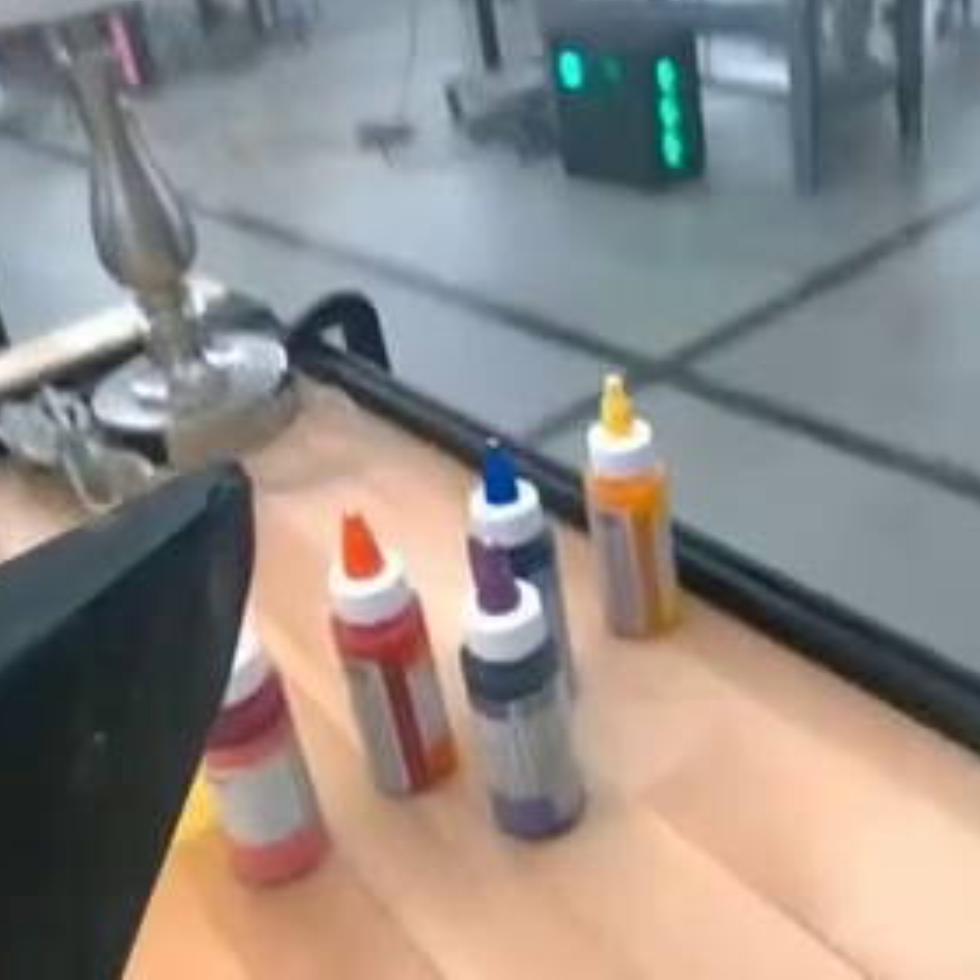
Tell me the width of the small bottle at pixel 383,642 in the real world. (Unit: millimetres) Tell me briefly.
Width-wise, the small bottle at pixel 383,642 comes in at 32 mm.

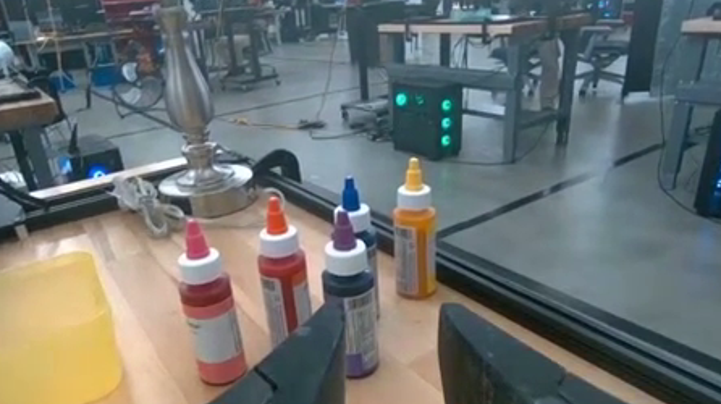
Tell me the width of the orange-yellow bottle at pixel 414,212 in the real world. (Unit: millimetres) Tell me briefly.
Width-wise, the orange-yellow bottle at pixel 414,212 comes in at 34 mm.

